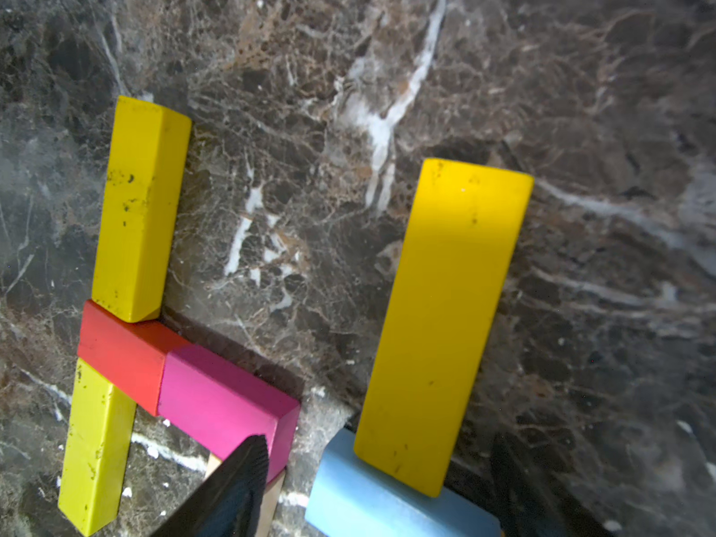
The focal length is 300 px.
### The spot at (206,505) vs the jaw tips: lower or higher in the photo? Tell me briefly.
In the photo, the spot at (206,505) appears lower than the jaw tips.

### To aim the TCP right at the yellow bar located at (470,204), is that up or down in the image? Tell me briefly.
Shift up, then it points at the yellow bar located at (470,204).

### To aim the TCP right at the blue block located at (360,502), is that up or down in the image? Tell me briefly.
Shift down, then it points at the blue block located at (360,502).

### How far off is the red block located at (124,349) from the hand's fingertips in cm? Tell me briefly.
Something like 12 centimetres.

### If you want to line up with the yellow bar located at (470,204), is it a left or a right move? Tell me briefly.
For the yellow bar located at (470,204), it's right.

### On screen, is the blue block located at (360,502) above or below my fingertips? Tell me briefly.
The blue block located at (360,502) appears below the fingertips in the picture.

